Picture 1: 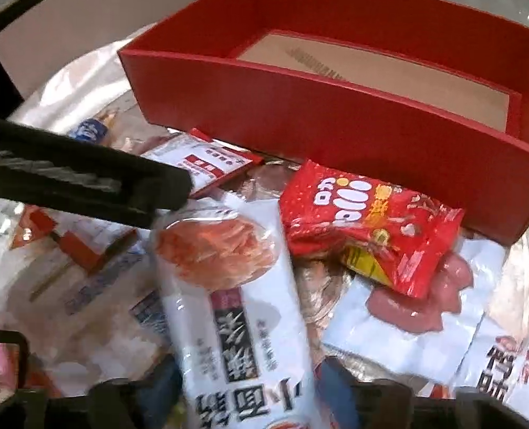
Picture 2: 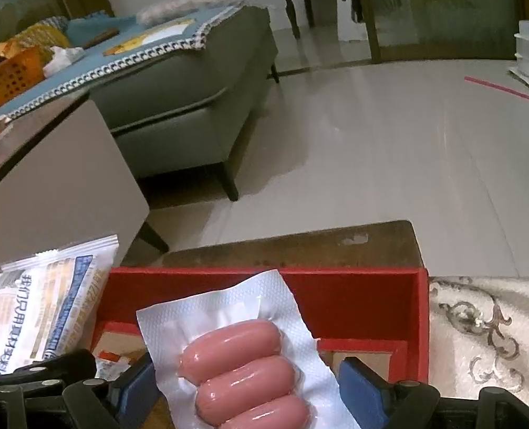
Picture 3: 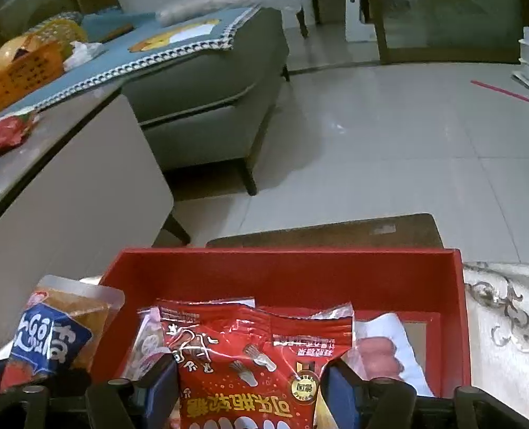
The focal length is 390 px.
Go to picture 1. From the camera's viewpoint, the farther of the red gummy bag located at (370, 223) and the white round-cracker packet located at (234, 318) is the red gummy bag.
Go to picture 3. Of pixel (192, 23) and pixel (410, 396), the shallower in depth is pixel (410, 396).
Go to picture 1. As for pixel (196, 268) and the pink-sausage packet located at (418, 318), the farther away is the pink-sausage packet located at (418, 318).
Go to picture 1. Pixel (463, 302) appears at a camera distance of 16.6cm.
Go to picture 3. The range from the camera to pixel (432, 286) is 26.6cm.
